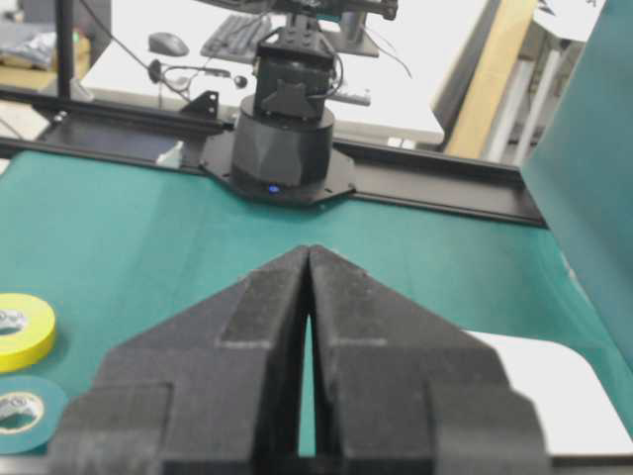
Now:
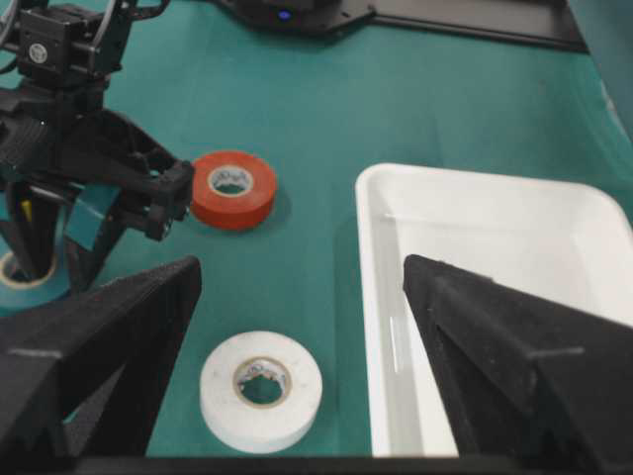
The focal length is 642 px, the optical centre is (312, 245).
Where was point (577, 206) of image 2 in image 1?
[547, 360]
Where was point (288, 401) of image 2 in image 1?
out of view
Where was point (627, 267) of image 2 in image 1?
[599, 417]
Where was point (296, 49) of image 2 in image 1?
[283, 219]
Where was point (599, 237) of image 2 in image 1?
[571, 389]
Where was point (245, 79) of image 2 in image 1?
[237, 243]
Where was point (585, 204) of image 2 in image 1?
[554, 358]
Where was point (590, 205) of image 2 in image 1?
[559, 359]
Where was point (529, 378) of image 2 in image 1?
on the gripper
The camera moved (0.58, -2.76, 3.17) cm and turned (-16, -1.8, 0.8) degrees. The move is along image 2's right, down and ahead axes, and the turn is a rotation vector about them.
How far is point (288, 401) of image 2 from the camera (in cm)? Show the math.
Same point in image 1: out of view, so can't triangulate
Estimated depth ~ 39.6 cm
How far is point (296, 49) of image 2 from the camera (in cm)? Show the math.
Same point in image 1: (283, 219)
Lens distortion: small
Without the rotation = (283, 219) rotated by (16, 1.8, -0.8) degrees = (301, 33)
Parallax in y = 33 - 49 = -16 px
Pixels from centre = 33 - 245 = -212 px
Depth = (focal length * move down - pixels from centre * move ahead) / parallax = (642 * (-2.76) - (-212) * 3.17) / (-16) = (-1771.92 - (-672.04)) / (-16) = -1099.88 / (-16) = 68.7 cm
